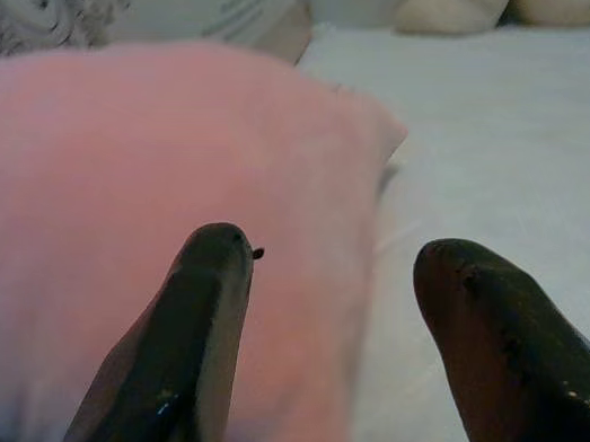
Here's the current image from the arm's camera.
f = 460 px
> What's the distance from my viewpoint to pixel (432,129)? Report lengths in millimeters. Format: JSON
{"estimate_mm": 574}
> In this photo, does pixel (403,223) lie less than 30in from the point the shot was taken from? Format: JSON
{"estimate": true}
